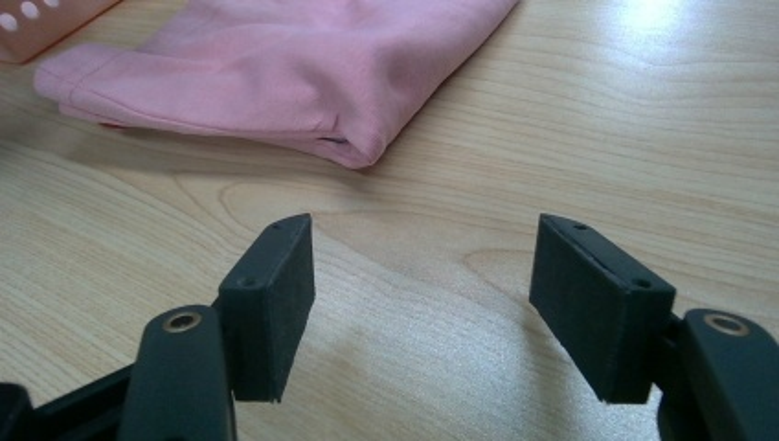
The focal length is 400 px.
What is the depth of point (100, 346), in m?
0.12
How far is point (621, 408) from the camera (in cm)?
9.5
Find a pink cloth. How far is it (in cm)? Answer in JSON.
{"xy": [307, 76], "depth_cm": 14.0}
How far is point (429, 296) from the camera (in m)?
0.12
